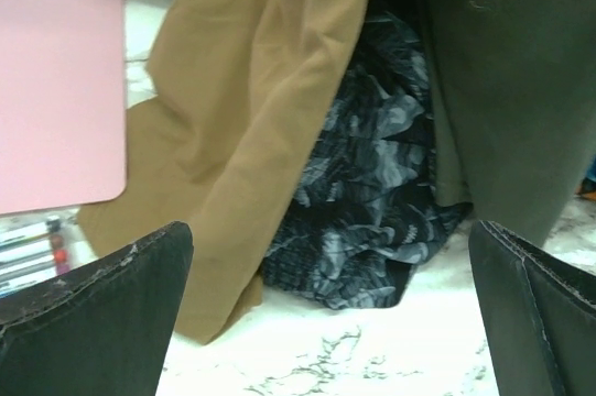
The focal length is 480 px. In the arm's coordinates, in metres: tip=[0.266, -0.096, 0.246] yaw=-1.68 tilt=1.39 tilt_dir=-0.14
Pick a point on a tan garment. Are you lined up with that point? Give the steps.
Tan garment: pixel (264, 17)
Where the gripper would land if lowered straight down: (288, 353)
Offset right in the picture: about -0.039 m
Offset up in the picture: about 0.211 m
Picture right, in the arm's axes = (cos(yaw), sin(yaw)) = (cos(-1.68), sin(-1.68)) = (-0.109, -0.994)
Picture up, in the arm's axes = (-sin(yaw), cos(yaw)) = (0.994, -0.109)
Move = offset right * picture right + offset up * picture up = -0.039 * (-0.109, -0.994) + 0.211 * (0.994, -0.109) = (0.214, 0.016) m
Goal = tip + move = (0.266, -0.096) + (0.214, 0.016) = (0.480, -0.080) m
Distance to move = sqrt(0.214^2 + 0.016^2) = 0.215 m
Lined up (within 0.02 m)? 0.215 >= 0.02, so no
